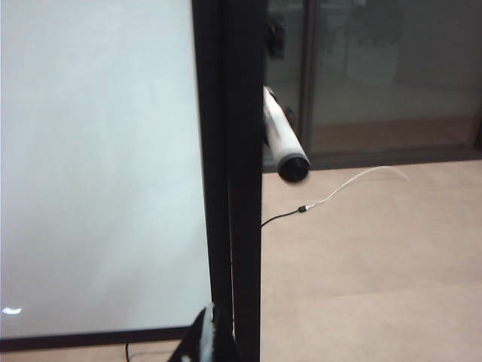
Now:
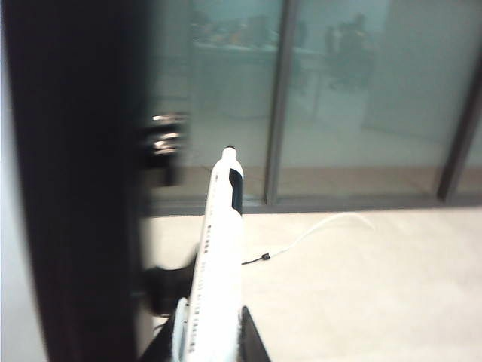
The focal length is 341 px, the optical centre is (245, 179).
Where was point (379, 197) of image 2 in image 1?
[414, 150]
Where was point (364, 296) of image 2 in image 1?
[400, 242]
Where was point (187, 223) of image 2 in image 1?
hidden
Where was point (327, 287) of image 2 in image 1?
[362, 235]
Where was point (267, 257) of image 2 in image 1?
[304, 209]
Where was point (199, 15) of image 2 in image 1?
out of view
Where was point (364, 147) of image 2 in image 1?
[398, 99]
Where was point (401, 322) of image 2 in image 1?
[435, 263]
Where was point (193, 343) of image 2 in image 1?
moved
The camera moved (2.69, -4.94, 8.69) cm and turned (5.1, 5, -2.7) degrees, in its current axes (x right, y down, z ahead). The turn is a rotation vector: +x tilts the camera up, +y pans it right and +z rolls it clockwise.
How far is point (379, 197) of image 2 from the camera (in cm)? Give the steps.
In image 1: (414, 150)
Lens distortion: small
With the camera's turn undone = (414, 150) rotated by (-5.1, -5, 2.7) degrees = (378, 188)
Shift in y = 188 − 197 = -9 px, too small to triangulate
Depth ≈ 194.5 cm
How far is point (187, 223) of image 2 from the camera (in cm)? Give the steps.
In image 1: hidden, so can't triangulate
Depth ≈ 170.0 cm
